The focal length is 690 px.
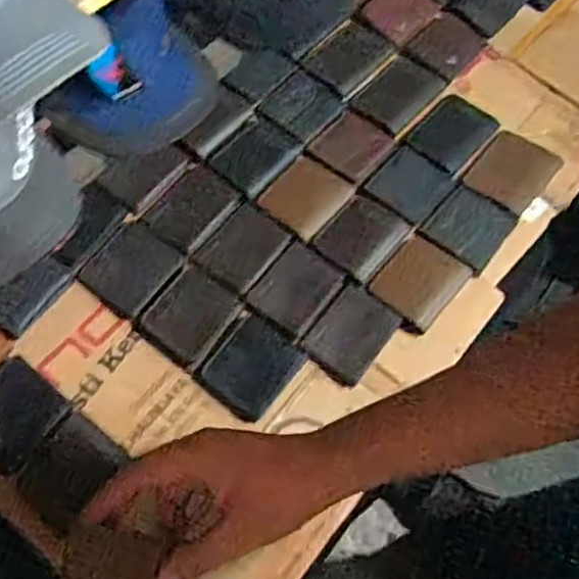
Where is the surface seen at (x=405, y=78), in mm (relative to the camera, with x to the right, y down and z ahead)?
(175, -326, 1087)

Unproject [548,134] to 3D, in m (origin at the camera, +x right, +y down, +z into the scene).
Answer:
(0.381, -0.234, 1.093)

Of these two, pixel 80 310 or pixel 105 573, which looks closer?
pixel 105 573

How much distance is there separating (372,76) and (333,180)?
208 millimetres

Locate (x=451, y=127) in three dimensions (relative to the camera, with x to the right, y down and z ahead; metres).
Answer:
(0.235, -0.241, 1.060)

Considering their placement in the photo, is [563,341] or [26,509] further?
[563,341]

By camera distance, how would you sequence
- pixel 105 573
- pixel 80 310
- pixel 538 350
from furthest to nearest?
1. pixel 538 350
2. pixel 80 310
3. pixel 105 573

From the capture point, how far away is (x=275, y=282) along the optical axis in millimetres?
884

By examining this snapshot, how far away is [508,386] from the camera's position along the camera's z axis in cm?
89.3

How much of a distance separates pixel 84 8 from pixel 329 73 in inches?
22.49

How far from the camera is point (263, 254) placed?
92.7cm

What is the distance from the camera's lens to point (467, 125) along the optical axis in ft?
3.505

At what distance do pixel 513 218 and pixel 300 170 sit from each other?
0.299m

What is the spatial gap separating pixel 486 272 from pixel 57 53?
67.4 centimetres

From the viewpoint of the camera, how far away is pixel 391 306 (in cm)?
91.5

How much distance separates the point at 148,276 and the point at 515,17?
753mm

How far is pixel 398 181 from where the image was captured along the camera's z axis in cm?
99.3

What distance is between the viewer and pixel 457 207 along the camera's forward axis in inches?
39.12

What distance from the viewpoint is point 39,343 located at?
0.800 meters

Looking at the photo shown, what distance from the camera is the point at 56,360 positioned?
2.625ft

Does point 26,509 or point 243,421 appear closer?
point 26,509

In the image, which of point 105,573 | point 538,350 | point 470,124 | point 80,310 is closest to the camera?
point 105,573

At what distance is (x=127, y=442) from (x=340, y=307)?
31.5 centimetres
